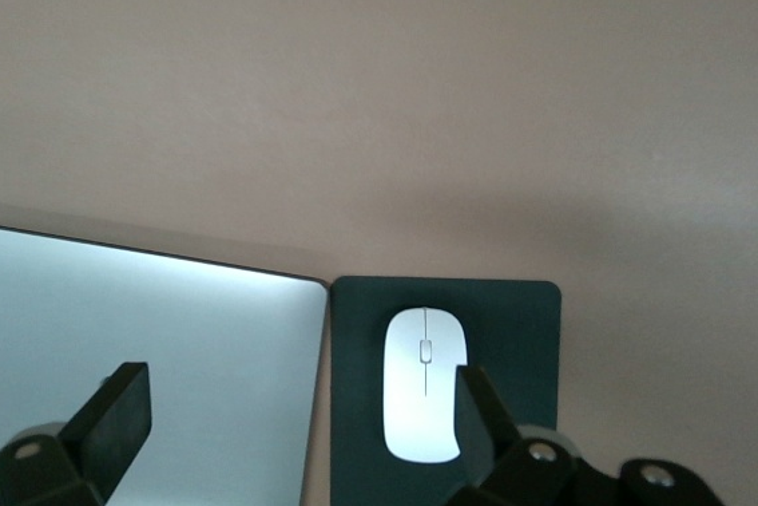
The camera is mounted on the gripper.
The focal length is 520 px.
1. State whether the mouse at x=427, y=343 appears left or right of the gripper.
right
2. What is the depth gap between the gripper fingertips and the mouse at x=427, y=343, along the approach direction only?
roughly 0.197 m
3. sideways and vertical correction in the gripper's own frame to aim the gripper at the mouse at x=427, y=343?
0.075 m right; 0.059 m down
